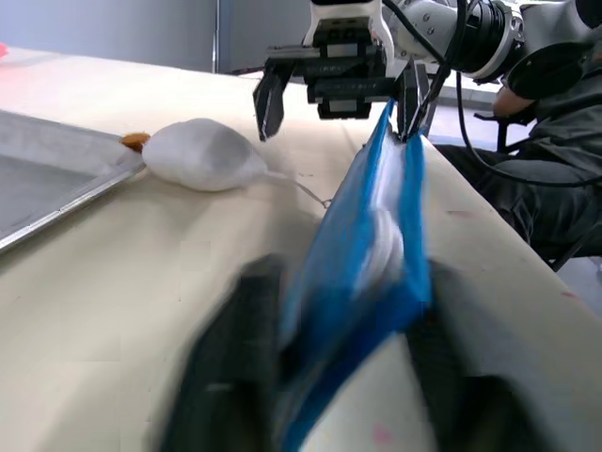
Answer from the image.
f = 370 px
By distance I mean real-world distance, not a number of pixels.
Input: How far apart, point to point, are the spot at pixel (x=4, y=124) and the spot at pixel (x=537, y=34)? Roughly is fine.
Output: 0.44 m
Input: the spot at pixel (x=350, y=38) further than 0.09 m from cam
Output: yes
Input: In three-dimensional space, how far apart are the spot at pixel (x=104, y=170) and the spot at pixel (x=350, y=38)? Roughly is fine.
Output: 0.20 m
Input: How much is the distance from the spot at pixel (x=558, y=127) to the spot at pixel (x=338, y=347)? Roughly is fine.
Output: 1.20 m
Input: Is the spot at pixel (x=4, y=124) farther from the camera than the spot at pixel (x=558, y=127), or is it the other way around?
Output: the spot at pixel (x=558, y=127)
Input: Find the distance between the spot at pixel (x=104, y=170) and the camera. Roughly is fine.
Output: 0.28 m
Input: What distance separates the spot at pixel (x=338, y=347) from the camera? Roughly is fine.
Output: 0.07 m
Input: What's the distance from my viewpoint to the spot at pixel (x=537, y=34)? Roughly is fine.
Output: 0.30 m
